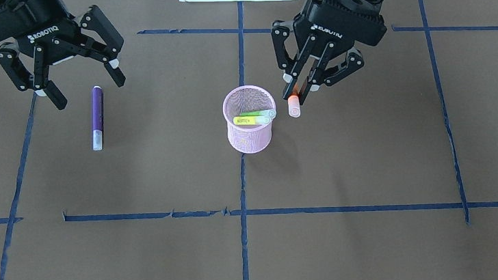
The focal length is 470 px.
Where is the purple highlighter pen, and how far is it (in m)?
(98, 108), 0.896 m
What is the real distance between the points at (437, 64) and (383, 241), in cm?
40.6
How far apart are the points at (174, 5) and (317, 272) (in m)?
0.64
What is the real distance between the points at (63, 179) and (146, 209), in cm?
16.2
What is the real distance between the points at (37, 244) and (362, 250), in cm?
55.4
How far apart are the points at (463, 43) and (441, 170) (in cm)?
31.1
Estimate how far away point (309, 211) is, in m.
0.84
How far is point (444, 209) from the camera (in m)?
0.85
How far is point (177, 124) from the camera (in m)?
0.90
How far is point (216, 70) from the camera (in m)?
0.96
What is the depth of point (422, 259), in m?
0.81
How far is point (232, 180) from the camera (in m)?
0.86
